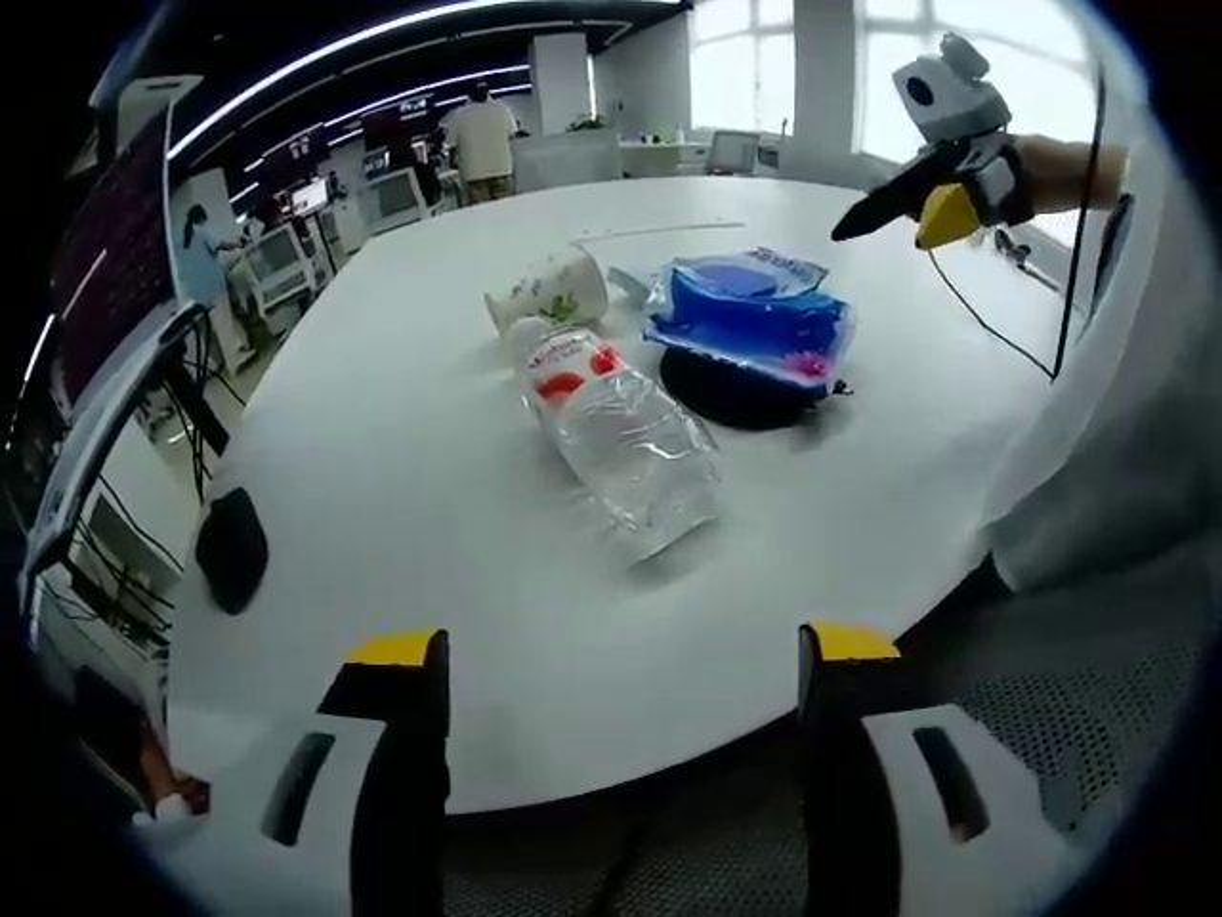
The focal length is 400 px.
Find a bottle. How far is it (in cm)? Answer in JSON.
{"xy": [625, 438], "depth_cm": 17.8}
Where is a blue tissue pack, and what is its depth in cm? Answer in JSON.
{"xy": [749, 310], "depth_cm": 25.1}
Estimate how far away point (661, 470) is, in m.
0.17
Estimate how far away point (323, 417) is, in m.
0.28
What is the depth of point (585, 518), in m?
0.20
